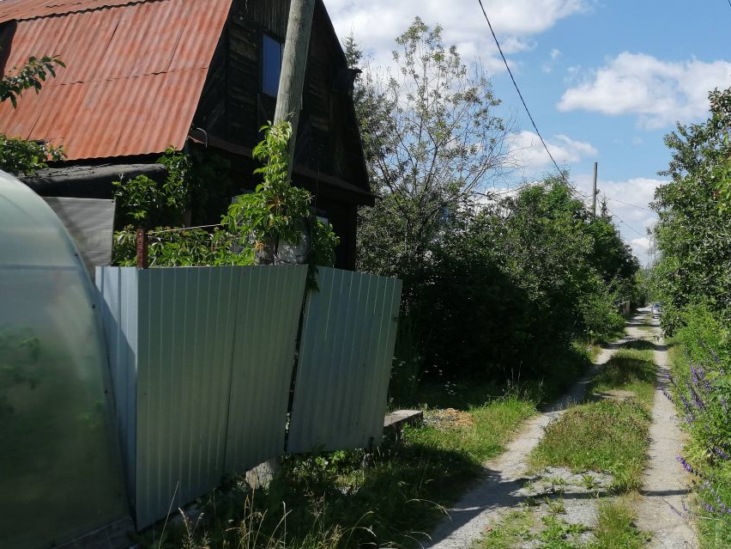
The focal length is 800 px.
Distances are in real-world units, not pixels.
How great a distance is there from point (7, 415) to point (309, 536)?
2.10 m

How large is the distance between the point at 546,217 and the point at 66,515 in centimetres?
1421

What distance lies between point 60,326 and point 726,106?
12929mm

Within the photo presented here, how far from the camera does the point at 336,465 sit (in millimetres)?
7720

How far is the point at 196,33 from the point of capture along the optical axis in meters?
11.2

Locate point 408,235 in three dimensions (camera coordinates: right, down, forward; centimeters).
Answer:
(90, -80, 1654)

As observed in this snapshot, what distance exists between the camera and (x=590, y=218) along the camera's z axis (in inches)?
1610

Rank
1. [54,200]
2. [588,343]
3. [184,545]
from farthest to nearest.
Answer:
[588,343] → [54,200] → [184,545]

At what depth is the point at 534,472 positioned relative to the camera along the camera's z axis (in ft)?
27.9

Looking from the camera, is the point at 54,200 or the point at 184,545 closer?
the point at 184,545

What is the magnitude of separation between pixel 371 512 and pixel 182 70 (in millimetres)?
7159

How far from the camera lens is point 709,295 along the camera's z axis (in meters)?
13.6

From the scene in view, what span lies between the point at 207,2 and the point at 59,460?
8.35m

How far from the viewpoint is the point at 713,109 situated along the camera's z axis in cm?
1454

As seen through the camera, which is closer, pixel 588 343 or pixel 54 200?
pixel 54 200

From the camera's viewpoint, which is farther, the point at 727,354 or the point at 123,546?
the point at 727,354

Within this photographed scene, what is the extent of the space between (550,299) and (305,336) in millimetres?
9695

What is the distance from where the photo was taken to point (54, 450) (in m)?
4.79

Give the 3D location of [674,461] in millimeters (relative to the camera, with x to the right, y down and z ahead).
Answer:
(3526, 2128, 9123)

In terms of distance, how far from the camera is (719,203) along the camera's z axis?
24.7 ft

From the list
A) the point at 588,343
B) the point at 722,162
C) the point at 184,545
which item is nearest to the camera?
the point at 184,545

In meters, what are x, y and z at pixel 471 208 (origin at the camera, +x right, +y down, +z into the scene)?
(2.39, -1.49, 17.97)

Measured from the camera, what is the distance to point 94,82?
37.5ft
